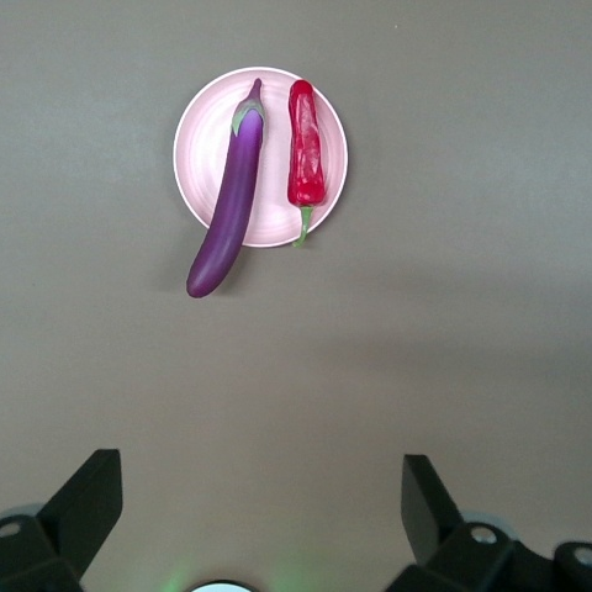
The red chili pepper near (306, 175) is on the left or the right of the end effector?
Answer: I'd say right.
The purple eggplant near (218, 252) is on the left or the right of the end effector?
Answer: I'd say left.
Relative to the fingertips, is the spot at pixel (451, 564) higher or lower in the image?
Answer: In the image, the spot at pixel (451, 564) appears lower than the fingertips.
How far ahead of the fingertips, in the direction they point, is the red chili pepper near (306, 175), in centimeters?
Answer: 38.3 centimeters in the pointing direction.
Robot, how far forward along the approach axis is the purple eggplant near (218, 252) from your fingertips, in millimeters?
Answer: 361 millimeters more.
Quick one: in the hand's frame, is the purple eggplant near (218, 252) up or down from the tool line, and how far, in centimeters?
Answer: It's 8.4 centimeters up in the gripper's frame.
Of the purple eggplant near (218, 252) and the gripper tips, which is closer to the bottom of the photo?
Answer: The gripper tips are closer to the bottom edge than the purple eggplant near (218, 252).
